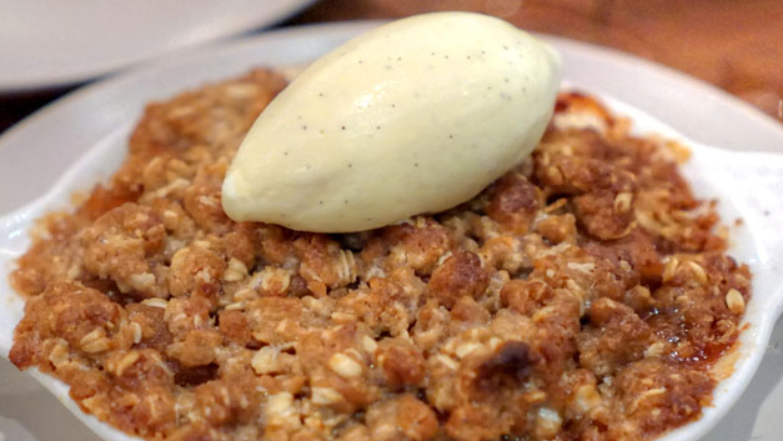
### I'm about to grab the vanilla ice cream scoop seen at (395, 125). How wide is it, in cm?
3.7 cm

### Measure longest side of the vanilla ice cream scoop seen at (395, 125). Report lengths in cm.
7.1 cm

